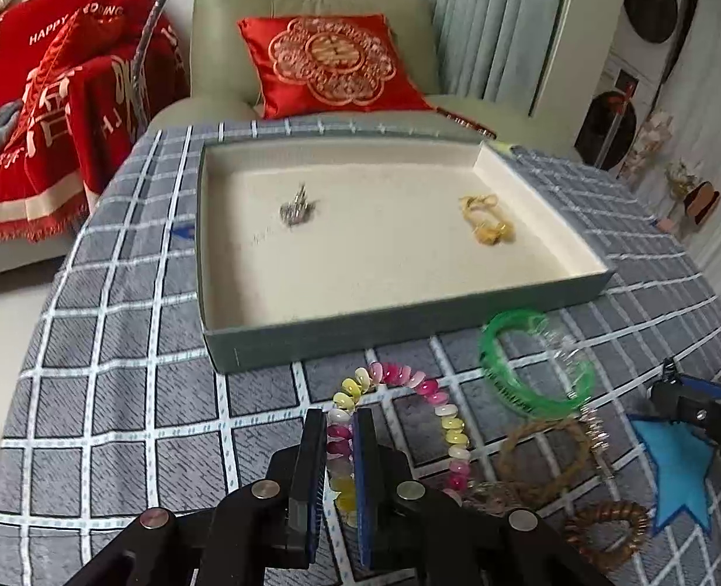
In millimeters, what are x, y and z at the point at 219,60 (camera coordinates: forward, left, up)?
(785, 368, 649)

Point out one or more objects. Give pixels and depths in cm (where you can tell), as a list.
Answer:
- silver trinket (299, 211): 25.5 cm
- gold bracelet (489, 219)
- copper coil bracelet (609, 524)
- red cushion (331, 65): 73.3 cm
- green bangle (536, 363)
- grey-green tray (395, 330): 18.7 cm

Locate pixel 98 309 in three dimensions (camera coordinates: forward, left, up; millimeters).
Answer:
(183, 164, -7)

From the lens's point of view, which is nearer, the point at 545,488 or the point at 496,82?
the point at 545,488

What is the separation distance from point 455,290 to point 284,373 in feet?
0.403

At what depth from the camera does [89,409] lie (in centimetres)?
14.2

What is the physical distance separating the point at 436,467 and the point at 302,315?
0.108 m

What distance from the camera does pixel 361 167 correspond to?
0.334 m

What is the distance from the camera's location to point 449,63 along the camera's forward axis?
110.2 centimetres

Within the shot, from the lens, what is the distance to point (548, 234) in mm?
301

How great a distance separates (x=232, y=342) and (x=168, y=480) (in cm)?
7.1

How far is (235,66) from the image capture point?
0.793m

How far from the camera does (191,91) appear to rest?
0.839m

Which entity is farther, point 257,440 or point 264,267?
point 264,267

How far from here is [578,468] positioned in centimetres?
15.4

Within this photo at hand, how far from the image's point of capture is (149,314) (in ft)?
0.618

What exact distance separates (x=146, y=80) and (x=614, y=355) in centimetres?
127.4
